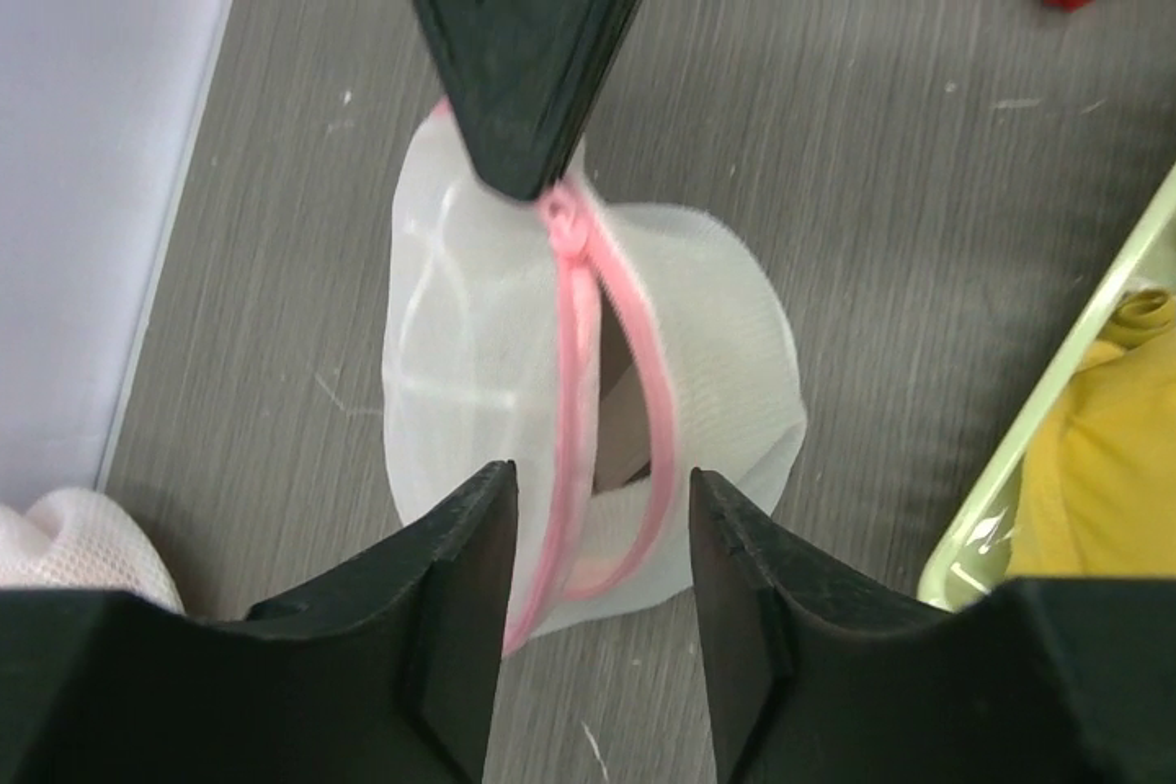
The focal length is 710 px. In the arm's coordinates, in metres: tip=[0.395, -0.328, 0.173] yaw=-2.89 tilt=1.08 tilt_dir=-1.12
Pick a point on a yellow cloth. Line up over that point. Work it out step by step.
Yellow cloth: at (1163, 472)
Spot straight below the gripper: (739, 499)
Gap right in the picture ≈ 0.135 m
Gap up in the picture ≈ 0.004 m
Picture right, in the arm's axes = (cos(yaw), sin(yaw)) = (cos(-2.89), sin(-2.89)) = (-0.969, -0.249)
Picture up, in the arm's axes = (-sin(yaw), cos(yaw)) = (0.249, -0.969)
Move = gap right × picture right + gap up × picture up = 0.135 × (-0.969, -0.249) + 0.004 × (0.249, -0.969) = (-0.130, -0.037) m
New position = tip + move = (0.395, -0.328) + (-0.130, -0.037) = (0.265, -0.365) m
Length of the move = √((-0.130)² + (-0.037)²) = 0.135 m
Lined up to begin with (within 0.02 m)? 0.135 ≥ 0.02, so no
